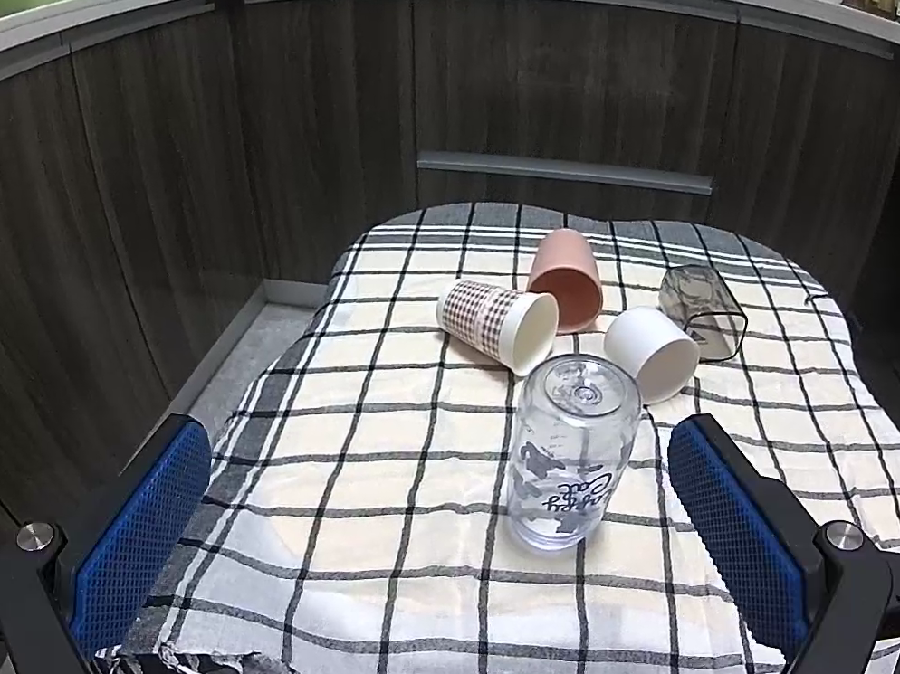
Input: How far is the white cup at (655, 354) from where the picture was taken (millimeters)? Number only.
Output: 406
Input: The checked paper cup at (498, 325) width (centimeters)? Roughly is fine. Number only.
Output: 6
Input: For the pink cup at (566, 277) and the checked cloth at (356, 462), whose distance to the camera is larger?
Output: pink cup
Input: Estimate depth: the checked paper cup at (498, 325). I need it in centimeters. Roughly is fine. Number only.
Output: 45
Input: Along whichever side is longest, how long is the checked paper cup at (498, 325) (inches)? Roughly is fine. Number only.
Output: 4
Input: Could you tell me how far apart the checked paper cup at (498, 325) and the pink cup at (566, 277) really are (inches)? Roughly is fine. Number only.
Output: 4
